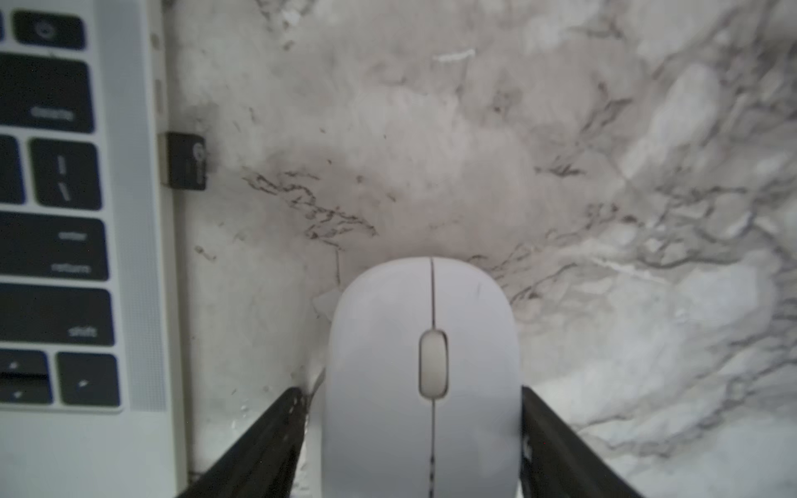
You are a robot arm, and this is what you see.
distance camera the laptop
Answer in a sentence.

From the lens, the laptop is about 8.7 centimetres away.

Should the TCP slide left or right to align with the laptop? Answer in a sentence.

Aligning the TCP with the laptop requires a shift to the left.

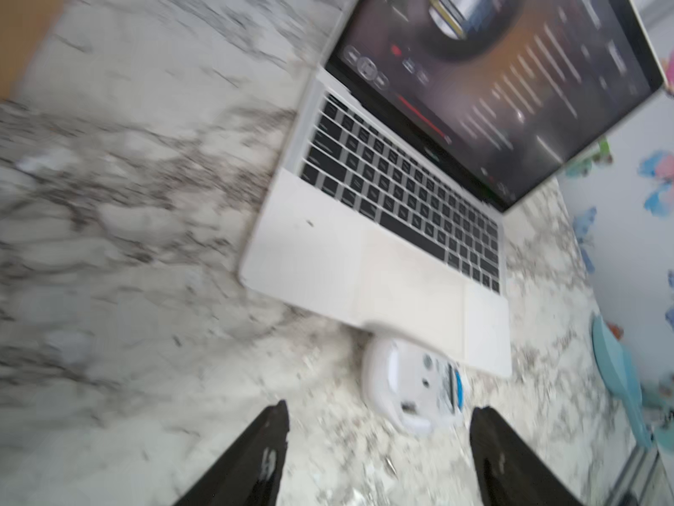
distance camera the silver laptop
Answer in a sentence.

From the lens, the silver laptop is about 28.3 centimetres away.

Should the TCP slide left or right to align with the silver laptop? Answer in a sentence.

Aligning the TCP with the silver laptop requires a shift to the right.

